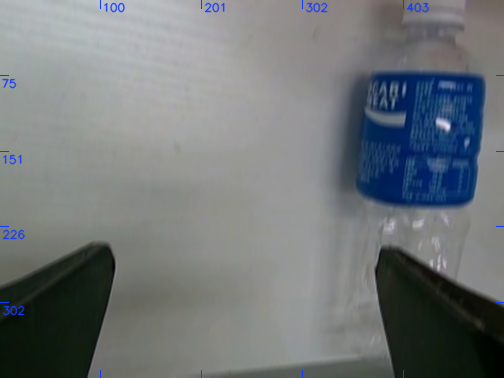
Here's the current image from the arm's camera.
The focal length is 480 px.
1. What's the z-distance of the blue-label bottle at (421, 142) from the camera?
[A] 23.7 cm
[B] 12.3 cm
[A]
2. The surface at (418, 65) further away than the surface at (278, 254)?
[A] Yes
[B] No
[B]
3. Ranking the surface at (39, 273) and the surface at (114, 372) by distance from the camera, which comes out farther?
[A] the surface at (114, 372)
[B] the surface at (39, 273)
[A]
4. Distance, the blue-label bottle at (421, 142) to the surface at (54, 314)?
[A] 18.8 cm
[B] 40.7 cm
[A]
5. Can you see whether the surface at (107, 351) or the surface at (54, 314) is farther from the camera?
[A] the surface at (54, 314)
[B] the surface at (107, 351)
[B]
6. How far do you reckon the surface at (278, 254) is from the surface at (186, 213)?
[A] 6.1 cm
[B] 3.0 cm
[A]
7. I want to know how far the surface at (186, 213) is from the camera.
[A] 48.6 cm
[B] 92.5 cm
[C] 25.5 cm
[C]
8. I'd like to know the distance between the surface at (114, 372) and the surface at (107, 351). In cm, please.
1.4 cm
